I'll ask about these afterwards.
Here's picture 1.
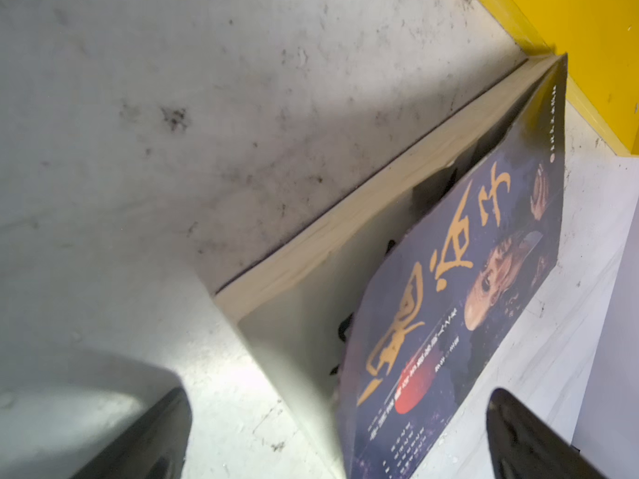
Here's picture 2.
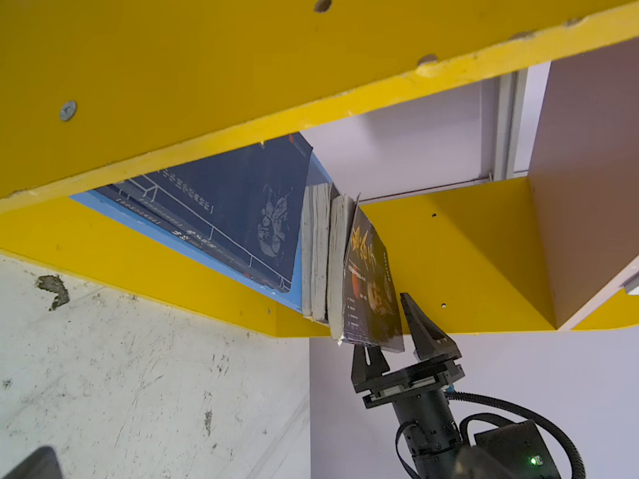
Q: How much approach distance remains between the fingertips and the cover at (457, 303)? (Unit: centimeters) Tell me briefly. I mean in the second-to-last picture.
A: Approx. 6.0 cm.
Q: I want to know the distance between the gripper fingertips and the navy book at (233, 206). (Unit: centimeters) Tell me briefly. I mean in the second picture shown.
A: 17.9 cm in a straight line.
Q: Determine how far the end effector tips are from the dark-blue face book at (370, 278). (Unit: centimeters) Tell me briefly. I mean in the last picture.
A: Approximately 37.5 cm.
